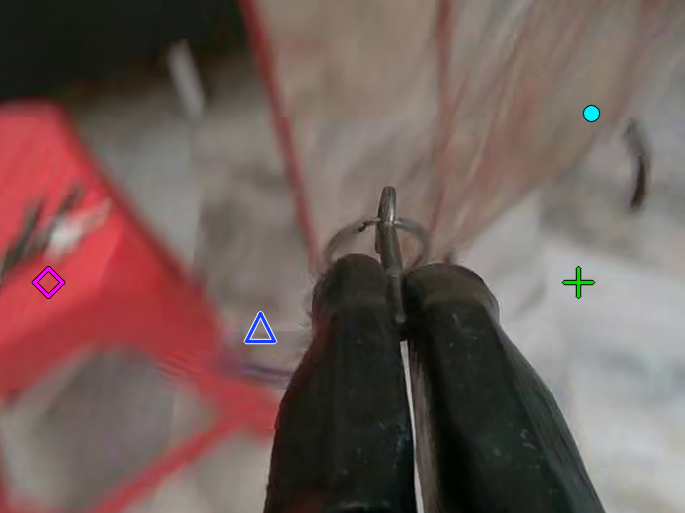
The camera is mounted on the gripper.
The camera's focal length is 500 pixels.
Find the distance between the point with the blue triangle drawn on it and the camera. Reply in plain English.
That's 83.5 cm.
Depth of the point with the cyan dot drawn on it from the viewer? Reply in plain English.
59.7 cm.
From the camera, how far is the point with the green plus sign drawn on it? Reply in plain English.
That's 83.5 cm.
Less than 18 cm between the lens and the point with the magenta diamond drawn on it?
No
